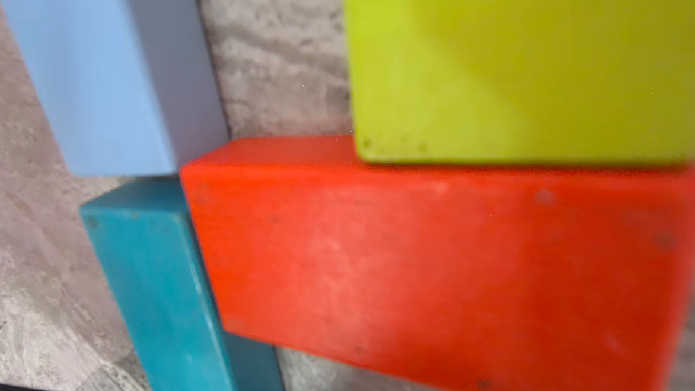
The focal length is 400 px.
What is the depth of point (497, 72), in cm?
3.5
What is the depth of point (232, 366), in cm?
7.8
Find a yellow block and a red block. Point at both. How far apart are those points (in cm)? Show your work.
Yellow block: pixel (545, 1), depth ≈ 3.2 cm
Red block: pixel (501, 285), depth ≈ 4.3 cm
Difference across the image ≈ 2.3 cm
Depth difference = 4.3 − 3.2 = 1.1 cm
Straight-line distance = √(difference across the image² + depth difference²) = √(2.3² + 1.1²) = 2.5 cm
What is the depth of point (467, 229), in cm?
4.2
